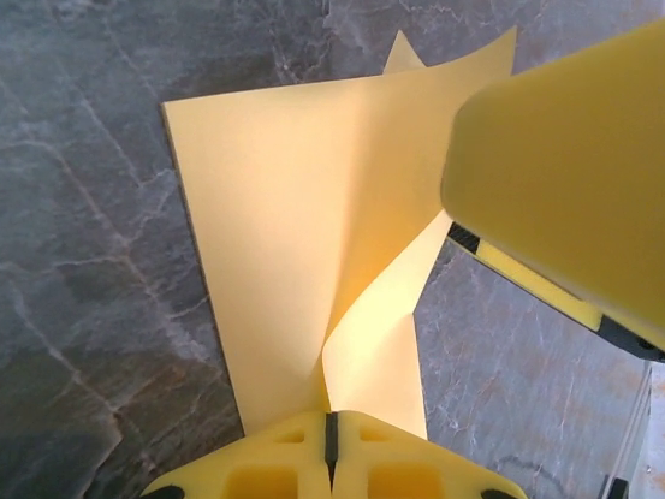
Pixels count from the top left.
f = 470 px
How far into the scene is the paper @ [295, 224], counting from the camera in mm? A rough figure will do. 89 mm.
